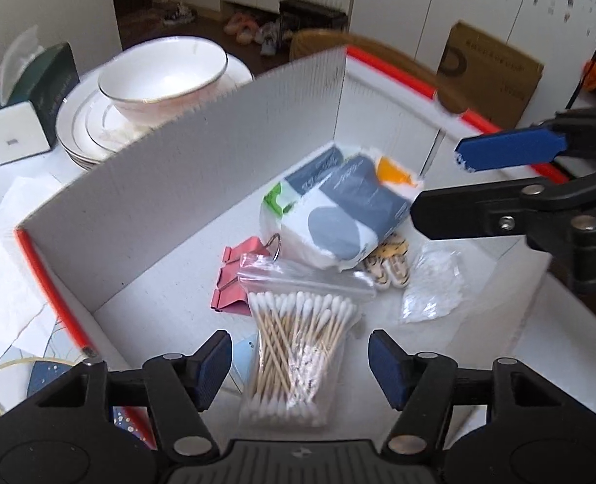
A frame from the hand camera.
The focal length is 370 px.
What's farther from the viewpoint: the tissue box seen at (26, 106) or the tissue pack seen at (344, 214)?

the tissue box

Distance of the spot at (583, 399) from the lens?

22.0 centimeters

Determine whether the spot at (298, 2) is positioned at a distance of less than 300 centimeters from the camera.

yes

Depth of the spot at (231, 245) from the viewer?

28.0 centimeters

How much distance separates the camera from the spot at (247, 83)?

22.7 centimeters

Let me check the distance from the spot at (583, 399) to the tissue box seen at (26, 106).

59.1 centimeters

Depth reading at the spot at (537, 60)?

122.6 centimeters

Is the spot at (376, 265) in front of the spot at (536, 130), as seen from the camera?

no

